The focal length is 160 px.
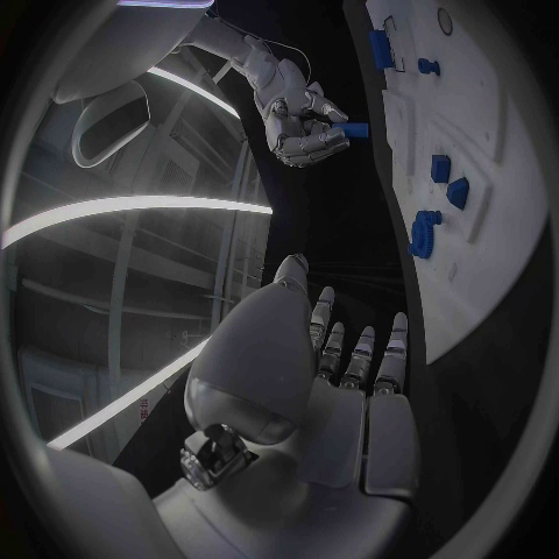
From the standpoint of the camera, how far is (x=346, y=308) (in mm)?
914

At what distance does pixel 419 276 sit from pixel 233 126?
2.909 metres

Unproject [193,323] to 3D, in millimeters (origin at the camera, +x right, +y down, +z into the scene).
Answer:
(-1260, 486, 2023)

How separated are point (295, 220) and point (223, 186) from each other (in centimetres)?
153.5

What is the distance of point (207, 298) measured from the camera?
2126 mm

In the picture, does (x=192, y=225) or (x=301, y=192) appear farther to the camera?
(x=192, y=225)

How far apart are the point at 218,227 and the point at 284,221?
1243 millimetres

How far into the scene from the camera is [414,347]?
235mm

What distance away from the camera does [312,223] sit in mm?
1278

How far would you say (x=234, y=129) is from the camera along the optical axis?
206.2 centimetres

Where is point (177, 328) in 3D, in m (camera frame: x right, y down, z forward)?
(-1.475, 0.546, 1.905)

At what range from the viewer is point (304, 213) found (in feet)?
4.232

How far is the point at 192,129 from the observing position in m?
1.766

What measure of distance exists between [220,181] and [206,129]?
0.783 m

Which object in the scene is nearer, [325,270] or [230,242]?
[325,270]

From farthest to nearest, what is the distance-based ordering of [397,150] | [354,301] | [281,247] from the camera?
[281,247], [354,301], [397,150]

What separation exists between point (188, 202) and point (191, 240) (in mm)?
790

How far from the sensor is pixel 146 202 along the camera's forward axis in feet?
3.155

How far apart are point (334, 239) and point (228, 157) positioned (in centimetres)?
212.5

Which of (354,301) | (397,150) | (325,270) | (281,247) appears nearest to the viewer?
(397,150)

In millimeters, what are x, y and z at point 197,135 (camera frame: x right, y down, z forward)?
(-1303, -1796, 1834)

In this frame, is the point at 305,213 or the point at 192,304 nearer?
the point at 305,213

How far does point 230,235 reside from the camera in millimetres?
2021
